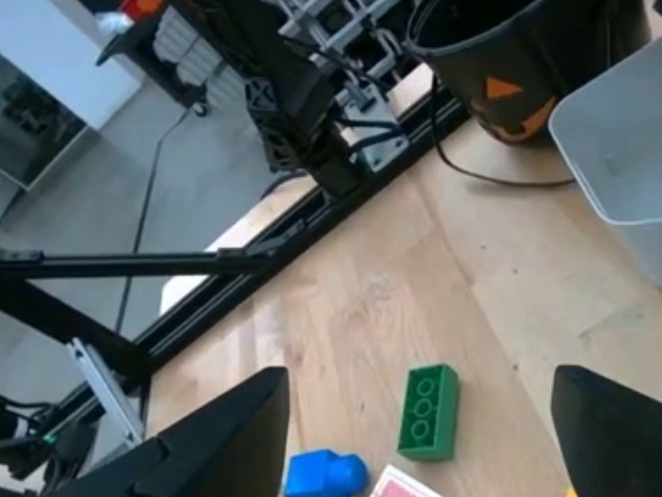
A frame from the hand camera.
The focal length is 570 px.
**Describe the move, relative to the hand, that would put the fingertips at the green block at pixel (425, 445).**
3.0 cm right, then 17.6 cm down, then 22.6 cm forward.

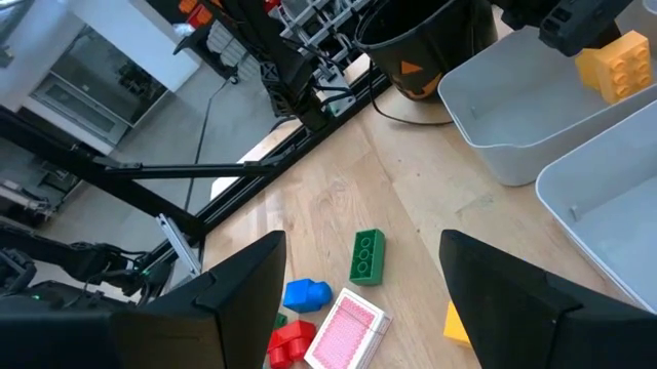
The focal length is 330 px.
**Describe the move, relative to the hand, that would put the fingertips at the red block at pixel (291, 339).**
5.6 cm left, then 24.7 cm down, then 20.1 cm forward.

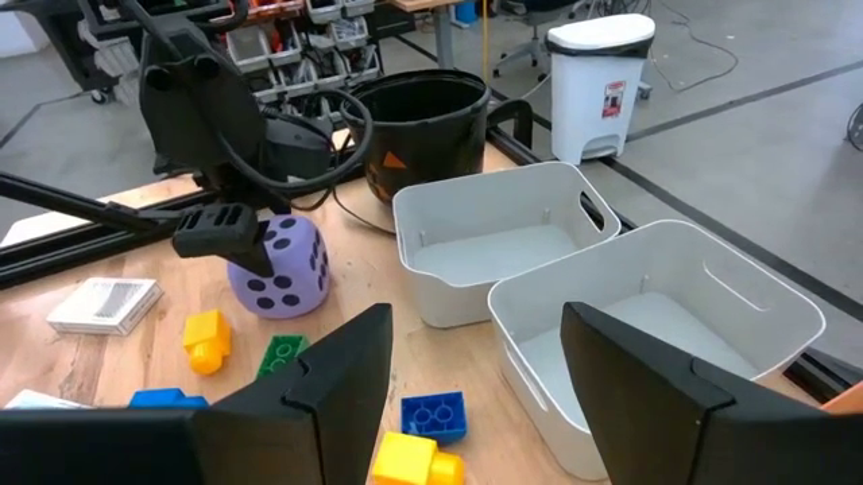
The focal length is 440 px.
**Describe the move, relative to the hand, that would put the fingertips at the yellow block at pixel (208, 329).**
22.0 cm left, then 15.9 cm down, then 25.4 cm forward.

